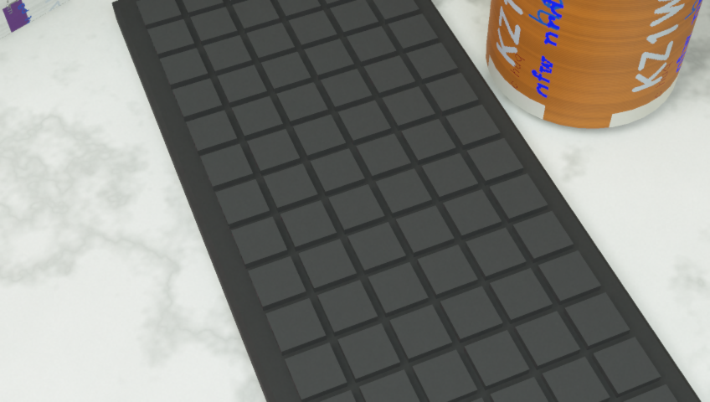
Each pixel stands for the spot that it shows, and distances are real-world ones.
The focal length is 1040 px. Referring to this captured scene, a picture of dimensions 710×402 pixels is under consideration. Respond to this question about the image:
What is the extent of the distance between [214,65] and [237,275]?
0.102m

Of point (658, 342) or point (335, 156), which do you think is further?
point (335, 156)

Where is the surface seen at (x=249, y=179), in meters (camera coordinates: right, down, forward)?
(-0.040, -0.008, 0.394)

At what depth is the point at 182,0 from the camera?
0.453 m

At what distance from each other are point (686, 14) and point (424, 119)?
105 mm

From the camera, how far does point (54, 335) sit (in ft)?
1.219

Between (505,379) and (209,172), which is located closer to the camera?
(505,379)

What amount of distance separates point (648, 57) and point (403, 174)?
101 millimetres

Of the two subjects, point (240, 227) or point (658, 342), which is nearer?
point (658, 342)

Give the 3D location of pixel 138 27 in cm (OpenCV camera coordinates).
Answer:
(-9.3, -7.5, 44.6)

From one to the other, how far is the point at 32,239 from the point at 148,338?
0.067 metres

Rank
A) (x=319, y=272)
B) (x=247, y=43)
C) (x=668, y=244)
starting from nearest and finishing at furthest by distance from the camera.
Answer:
(x=319, y=272) → (x=668, y=244) → (x=247, y=43)

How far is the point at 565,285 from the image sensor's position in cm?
35.9

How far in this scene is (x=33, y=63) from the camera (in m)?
0.454

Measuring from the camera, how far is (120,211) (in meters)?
0.404

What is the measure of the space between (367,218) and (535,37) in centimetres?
9.4

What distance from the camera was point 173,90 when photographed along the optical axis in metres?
0.419

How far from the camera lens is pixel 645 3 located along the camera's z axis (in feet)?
1.194

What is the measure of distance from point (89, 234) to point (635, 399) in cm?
20.9

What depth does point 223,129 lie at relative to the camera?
40.6cm

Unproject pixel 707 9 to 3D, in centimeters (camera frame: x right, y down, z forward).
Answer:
(15.8, -8.6, 46.5)

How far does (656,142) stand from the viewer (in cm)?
41.9

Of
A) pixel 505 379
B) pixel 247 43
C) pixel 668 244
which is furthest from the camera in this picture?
pixel 247 43
